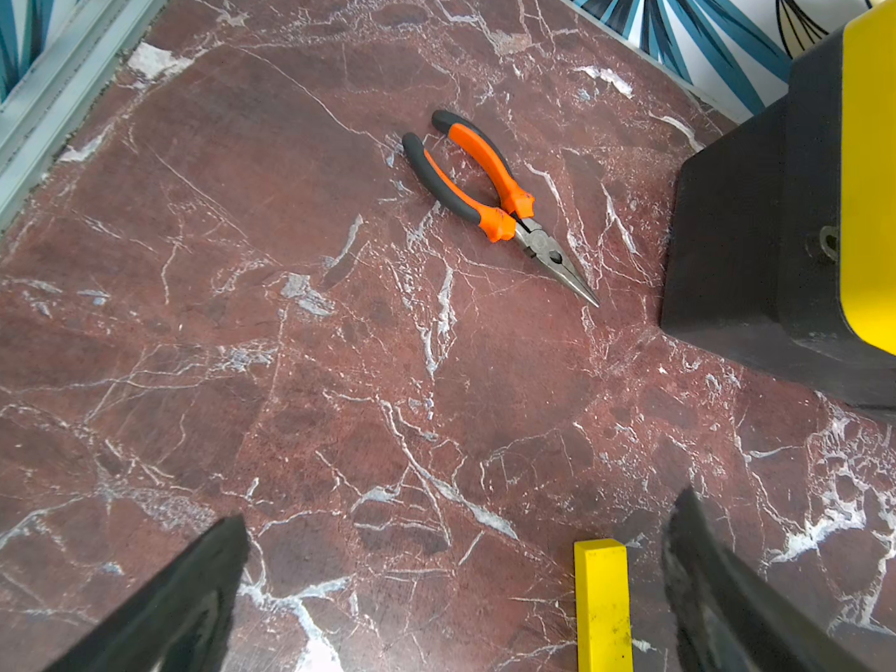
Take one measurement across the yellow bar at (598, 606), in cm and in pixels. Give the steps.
Actual size ≈ 3.2 cm
Edges: (576, 607), (628, 605)
Size in the image = √((628 - 576)² + (607 - 605)²) = 52 px
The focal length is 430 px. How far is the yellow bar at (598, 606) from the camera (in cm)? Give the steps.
Depth = focal length · actual size / size in the image = 430 · 3.2 / 52 = 26.5 cm
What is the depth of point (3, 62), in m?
0.255
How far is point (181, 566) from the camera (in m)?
0.075
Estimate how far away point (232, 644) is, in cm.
21.1
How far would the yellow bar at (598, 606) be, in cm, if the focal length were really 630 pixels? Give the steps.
Depth = focal length · actual size / size in the image = 630 · 3.2 / 52 = 38.8 cm
